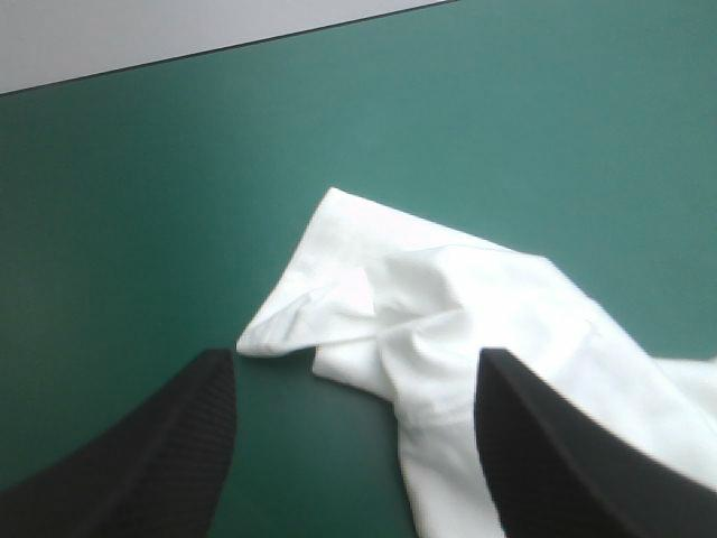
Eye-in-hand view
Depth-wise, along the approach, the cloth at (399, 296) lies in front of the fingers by 12.1 cm.
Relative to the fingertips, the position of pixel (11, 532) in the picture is lower.
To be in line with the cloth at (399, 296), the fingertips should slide 2.0 cm right.
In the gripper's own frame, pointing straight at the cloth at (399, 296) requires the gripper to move down.
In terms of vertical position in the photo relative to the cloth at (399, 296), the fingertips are further down.
